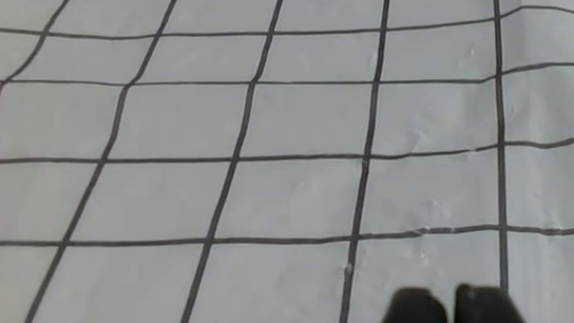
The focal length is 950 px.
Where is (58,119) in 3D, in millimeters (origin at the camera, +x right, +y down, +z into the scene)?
(-84, -16, 372)

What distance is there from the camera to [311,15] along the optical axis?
40.3 centimetres

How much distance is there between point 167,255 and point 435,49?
0.443ft

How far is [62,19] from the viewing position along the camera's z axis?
1.393 ft

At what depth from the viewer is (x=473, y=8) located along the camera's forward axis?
1.278ft

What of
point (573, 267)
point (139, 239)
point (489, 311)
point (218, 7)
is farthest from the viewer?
point (218, 7)

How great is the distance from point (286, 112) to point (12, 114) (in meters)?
0.104

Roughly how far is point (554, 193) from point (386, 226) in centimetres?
5.6

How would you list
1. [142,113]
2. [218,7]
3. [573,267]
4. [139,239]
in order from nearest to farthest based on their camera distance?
[573,267]
[139,239]
[142,113]
[218,7]

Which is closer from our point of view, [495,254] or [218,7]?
[495,254]

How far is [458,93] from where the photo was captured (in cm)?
35.0

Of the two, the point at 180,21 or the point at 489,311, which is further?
the point at 180,21

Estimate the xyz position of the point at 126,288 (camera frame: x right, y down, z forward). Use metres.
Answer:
(-0.048, 0.038, 0.304)

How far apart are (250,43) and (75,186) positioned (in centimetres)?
9.4

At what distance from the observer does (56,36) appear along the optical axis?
16.34 inches

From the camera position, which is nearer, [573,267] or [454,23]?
[573,267]

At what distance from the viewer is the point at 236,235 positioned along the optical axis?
0.313 m

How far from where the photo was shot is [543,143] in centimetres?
32.1

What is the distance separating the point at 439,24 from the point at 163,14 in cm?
12.0

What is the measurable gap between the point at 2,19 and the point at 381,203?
0.205 m

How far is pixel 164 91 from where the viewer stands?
377 mm

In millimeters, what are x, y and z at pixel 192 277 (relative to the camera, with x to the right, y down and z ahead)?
(-28, 35, 303)

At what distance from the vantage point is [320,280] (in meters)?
0.294
